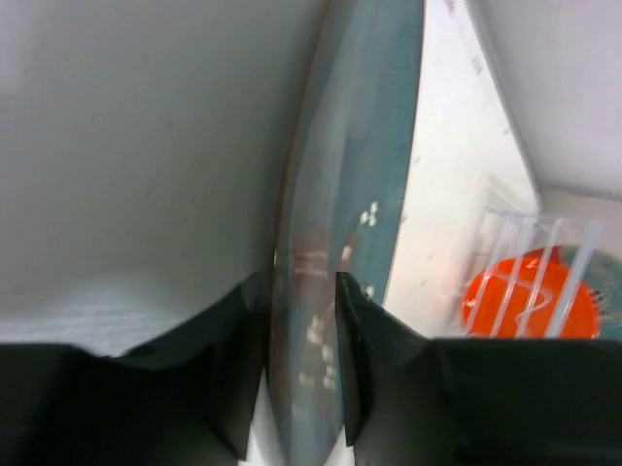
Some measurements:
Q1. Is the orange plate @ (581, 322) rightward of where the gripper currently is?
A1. yes

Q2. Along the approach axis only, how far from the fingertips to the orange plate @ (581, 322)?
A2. Roughly 12.3 cm ahead of the tips.

